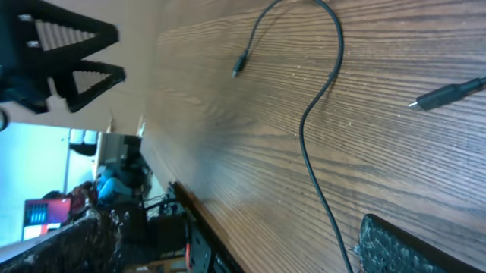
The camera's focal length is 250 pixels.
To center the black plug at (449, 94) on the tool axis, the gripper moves 142 mm right and 27 mm up.
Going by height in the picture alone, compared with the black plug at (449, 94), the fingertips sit lower.
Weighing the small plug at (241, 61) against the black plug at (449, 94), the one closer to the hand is the black plug.
